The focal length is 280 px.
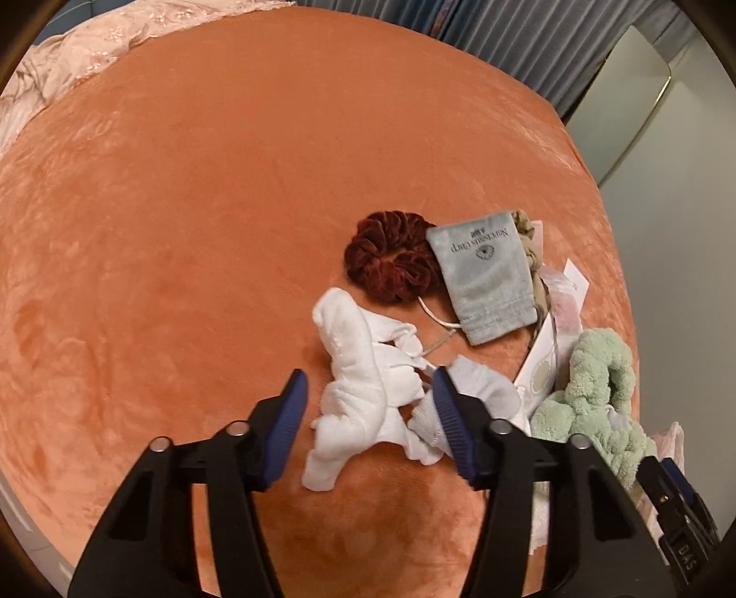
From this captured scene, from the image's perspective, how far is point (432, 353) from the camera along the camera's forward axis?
0.198m

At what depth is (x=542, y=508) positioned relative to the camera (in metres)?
0.136

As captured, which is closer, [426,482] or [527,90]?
[426,482]

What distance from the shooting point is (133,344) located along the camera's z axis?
5.50 inches

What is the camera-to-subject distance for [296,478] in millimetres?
137

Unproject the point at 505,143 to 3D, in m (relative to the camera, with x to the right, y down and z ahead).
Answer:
(0.243, -0.278, 0.408)

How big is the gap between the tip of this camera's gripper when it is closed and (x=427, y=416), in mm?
52

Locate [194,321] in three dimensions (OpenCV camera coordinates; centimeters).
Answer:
(-11.5, 1.5, 16.1)

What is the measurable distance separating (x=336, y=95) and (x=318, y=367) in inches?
14.94

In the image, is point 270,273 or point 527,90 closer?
point 270,273

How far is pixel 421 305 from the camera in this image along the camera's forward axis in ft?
0.702

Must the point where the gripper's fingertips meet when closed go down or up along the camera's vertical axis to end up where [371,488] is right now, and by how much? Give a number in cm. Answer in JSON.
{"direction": "down", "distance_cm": 8.1}

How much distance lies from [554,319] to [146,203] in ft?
1.269

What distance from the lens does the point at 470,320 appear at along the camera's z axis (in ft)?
0.677

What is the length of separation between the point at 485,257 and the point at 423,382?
107mm

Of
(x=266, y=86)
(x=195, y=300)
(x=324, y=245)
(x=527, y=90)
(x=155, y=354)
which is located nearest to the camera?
(x=155, y=354)

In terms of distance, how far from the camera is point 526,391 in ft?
0.642

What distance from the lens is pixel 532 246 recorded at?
229 mm

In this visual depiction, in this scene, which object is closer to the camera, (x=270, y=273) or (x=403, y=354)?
(x=403, y=354)

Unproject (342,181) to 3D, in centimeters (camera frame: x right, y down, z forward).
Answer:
(-2.5, -11.1, 25.2)

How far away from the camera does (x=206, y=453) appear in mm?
61

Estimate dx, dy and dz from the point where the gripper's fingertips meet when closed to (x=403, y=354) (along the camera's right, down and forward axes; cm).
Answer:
(2.0, -0.2, 3.4)

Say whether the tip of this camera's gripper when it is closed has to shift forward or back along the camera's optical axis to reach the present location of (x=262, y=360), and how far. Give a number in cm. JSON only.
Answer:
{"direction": "forward", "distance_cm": 3.4}

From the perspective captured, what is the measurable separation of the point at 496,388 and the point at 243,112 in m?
0.392

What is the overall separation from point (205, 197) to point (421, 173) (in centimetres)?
22.3

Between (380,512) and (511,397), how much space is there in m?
0.111

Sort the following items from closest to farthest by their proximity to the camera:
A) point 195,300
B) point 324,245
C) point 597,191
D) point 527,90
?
point 195,300
point 324,245
point 597,191
point 527,90
